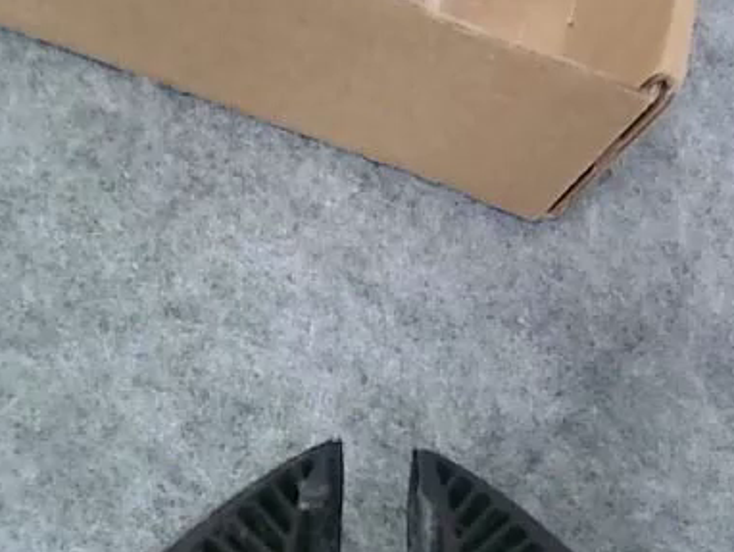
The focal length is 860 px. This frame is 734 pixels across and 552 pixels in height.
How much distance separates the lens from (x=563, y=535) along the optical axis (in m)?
0.167

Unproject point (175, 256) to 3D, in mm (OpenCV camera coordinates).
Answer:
(-37, -4, 173)

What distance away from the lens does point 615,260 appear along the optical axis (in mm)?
189

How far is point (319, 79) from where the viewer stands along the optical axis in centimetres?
16.5

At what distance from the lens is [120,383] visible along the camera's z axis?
6.41 inches

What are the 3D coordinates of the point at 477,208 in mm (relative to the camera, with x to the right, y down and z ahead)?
(24, -15, 188)

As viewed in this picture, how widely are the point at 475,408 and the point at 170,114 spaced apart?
0.086 meters

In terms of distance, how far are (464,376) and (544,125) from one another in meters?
0.052

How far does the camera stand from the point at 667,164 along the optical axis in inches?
7.89

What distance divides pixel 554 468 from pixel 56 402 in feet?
0.312

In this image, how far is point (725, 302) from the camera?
0.190 meters

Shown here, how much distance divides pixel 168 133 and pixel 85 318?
4.2cm

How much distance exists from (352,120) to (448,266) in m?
0.036

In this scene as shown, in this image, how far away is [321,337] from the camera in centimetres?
17.2

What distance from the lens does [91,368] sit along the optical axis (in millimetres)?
163

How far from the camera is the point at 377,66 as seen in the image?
0.156 meters

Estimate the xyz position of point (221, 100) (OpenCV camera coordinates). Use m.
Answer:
(-0.029, -0.035, 0.183)
